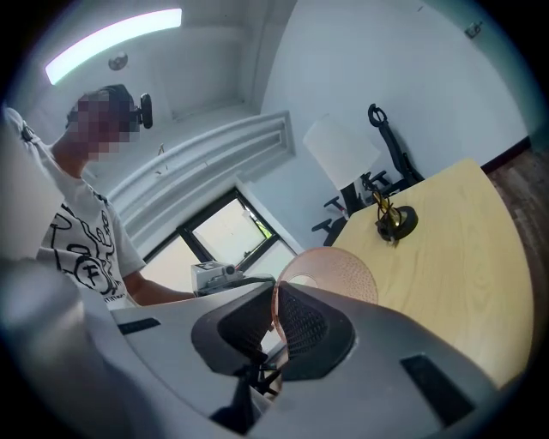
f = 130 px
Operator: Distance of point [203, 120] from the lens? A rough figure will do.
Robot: Around 160 centimetres.
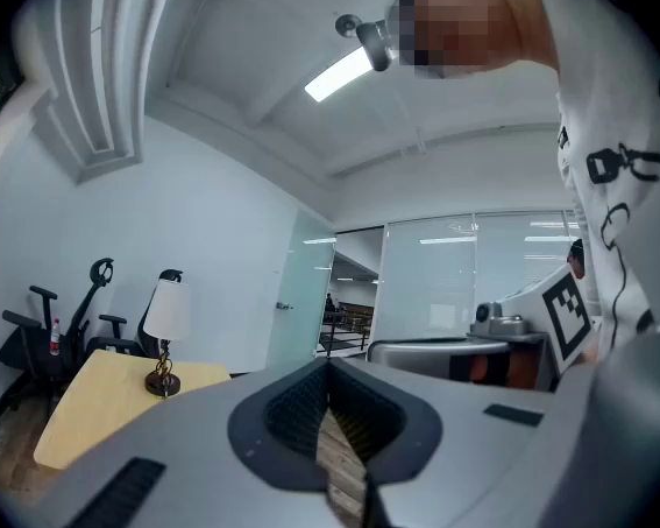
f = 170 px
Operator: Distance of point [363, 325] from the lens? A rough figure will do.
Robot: Around 376 centimetres.
